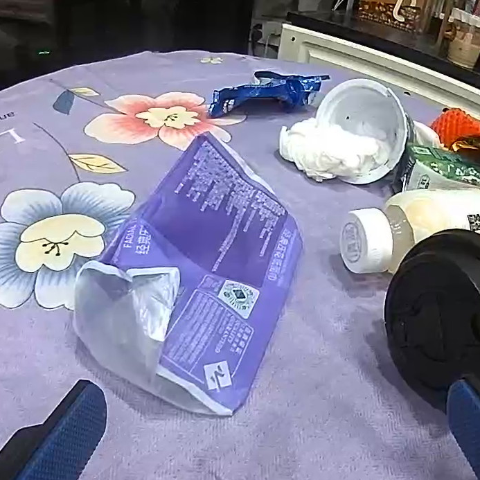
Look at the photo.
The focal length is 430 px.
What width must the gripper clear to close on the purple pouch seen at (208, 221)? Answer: ~0.096 m
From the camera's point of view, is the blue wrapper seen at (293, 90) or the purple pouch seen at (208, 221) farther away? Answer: the blue wrapper
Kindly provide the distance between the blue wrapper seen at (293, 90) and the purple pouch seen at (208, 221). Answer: ~0.279 m
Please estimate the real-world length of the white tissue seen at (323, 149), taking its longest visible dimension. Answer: ~0.088 m
